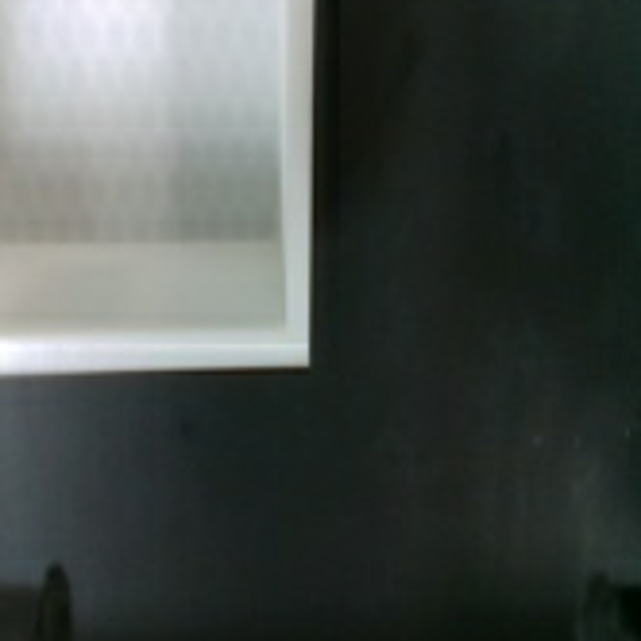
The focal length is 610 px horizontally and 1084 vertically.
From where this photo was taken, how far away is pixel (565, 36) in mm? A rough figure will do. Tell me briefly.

167 millimeters.

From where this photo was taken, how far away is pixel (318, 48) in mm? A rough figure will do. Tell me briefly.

160 millimeters.

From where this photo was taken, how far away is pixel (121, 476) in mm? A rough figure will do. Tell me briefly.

177 millimeters.

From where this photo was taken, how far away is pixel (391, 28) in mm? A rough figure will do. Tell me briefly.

161 millimeters.

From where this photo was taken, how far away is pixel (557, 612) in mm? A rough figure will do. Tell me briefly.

201 millimeters.

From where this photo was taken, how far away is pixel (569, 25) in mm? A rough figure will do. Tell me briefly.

166 millimeters.

